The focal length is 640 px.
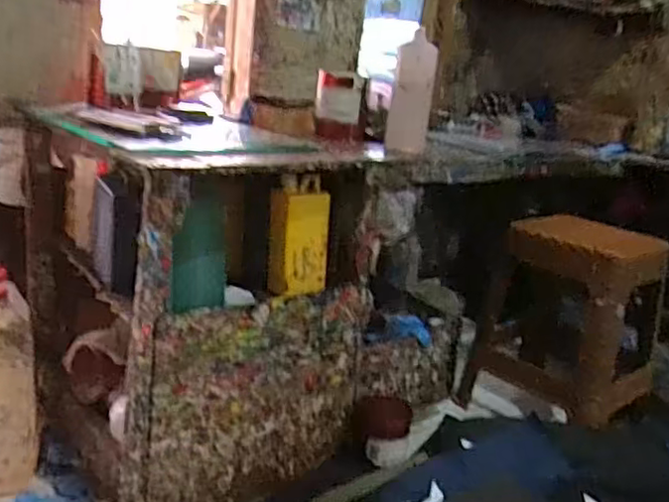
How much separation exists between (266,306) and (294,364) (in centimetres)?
13.6

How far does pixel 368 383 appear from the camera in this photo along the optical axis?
1.265m

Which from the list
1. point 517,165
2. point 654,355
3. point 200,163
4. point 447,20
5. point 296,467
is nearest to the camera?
point 200,163

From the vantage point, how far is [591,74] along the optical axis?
6.180ft

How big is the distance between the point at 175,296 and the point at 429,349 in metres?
0.587

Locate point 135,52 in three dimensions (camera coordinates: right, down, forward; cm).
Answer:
(-39.8, -39.8, 128.3)

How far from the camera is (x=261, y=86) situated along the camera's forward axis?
1.627 m

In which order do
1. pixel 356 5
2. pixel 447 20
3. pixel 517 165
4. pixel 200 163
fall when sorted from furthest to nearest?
1. pixel 447 20
2. pixel 356 5
3. pixel 517 165
4. pixel 200 163

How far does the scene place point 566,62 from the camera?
1.922m

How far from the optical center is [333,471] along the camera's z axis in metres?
1.210

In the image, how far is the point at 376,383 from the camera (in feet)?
4.202

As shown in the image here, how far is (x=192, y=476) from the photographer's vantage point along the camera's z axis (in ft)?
3.419

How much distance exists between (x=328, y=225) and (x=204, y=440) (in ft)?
1.353

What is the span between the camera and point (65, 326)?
4.467ft

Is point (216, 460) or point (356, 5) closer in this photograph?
point (216, 460)

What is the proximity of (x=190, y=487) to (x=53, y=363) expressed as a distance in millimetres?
503

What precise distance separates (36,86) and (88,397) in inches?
25.64

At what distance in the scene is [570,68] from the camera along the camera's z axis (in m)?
1.926

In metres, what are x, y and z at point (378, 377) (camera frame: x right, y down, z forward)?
(0.088, 0.252, 1.278)

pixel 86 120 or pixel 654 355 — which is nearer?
pixel 86 120

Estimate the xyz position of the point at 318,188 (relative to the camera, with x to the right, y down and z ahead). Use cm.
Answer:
(-2.9, -11.0, 111.7)

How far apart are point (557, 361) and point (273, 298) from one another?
71.2 cm
